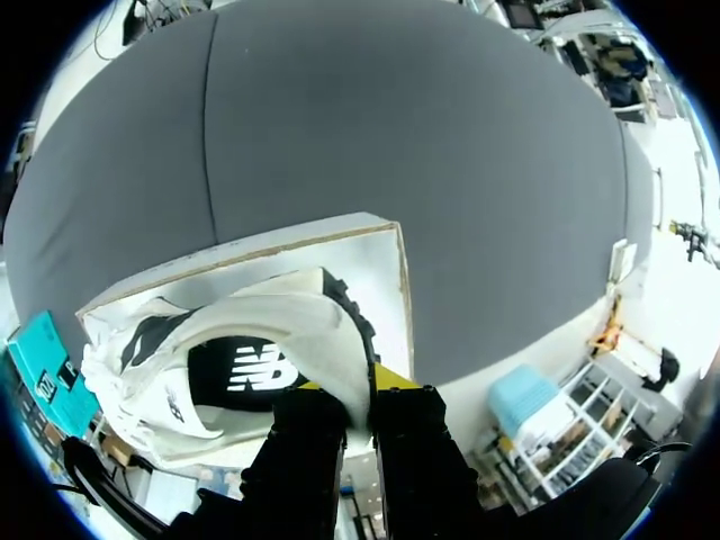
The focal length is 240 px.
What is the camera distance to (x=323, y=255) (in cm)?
16.4

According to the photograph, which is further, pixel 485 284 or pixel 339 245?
pixel 485 284

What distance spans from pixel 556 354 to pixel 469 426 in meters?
1.275

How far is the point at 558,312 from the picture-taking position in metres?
0.417

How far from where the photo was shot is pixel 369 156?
23.9cm

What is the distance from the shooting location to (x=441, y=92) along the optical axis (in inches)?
8.84

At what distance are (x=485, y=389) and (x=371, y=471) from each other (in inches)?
55.77

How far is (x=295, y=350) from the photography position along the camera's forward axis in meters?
0.091

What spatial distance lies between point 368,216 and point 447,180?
12.6 cm

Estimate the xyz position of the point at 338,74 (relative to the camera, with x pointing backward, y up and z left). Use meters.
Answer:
(-0.197, 0.228, 0.026)

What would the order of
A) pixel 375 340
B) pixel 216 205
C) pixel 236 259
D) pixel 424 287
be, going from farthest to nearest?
pixel 424 287 > pixel 216 205 > pixel 375 340 > pixel 236 259

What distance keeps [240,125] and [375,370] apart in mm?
265

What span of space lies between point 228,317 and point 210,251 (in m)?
0.146

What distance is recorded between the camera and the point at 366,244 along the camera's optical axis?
0.169 m

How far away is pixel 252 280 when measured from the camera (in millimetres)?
158

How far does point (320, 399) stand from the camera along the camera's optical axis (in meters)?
0.082

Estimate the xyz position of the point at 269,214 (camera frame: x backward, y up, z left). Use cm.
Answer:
(-23.7, 6.6, 9.8)

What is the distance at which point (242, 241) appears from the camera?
21.5 centimetres

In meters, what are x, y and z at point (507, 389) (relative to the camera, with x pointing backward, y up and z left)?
(-1.600, -0.985, -1.272)

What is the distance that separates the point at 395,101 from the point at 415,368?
1.236 feet

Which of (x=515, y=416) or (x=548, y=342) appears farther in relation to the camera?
(x=548, y=342)

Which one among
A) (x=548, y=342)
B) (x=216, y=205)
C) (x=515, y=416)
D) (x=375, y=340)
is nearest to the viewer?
(x=375, y=340)

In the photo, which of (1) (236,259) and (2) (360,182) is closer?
(1) (236,259)
